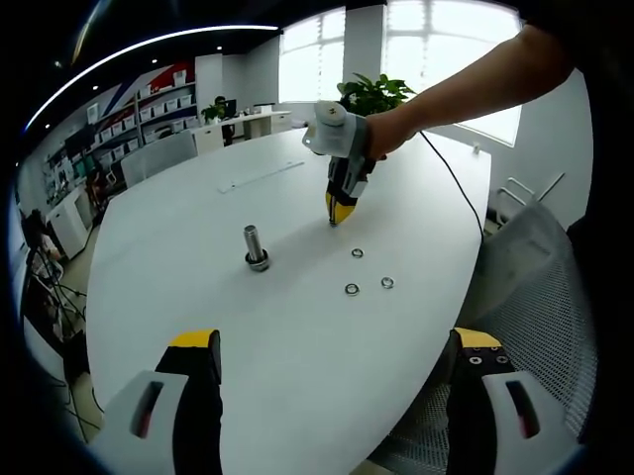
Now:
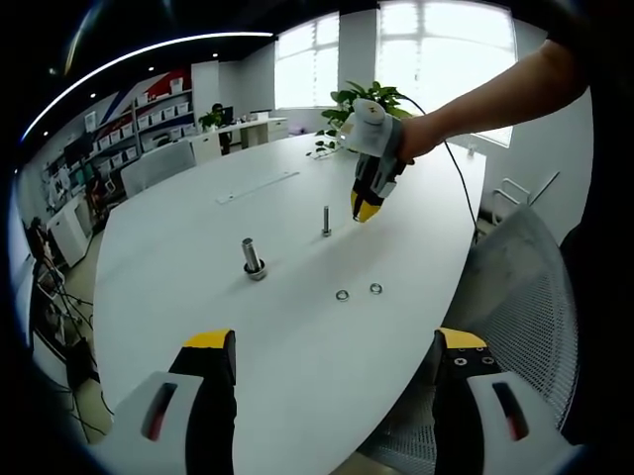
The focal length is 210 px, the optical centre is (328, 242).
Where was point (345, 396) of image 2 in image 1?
[355, 399]
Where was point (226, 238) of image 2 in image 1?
[227, 228]
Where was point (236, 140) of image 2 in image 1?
[239, 133]
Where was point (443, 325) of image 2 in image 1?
[457, 323]
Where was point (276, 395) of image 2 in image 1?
[279, 398]
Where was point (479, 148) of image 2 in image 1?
[484, 147]
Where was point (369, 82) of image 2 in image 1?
[376, 75]
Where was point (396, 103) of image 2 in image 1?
[404, 97]
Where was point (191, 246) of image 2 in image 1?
[190, 236]
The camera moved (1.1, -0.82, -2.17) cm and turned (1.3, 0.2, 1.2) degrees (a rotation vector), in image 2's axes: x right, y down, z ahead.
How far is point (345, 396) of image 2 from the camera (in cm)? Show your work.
In image 1: (355, 399)
Lens distortion: too large to triangulate
Depth by eye ≈ 17.9 cm
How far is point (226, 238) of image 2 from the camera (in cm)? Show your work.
In image 1: (227, 228)
Lens distortion: too large to triangulate
Depth by eye ≈ 39.3 cm
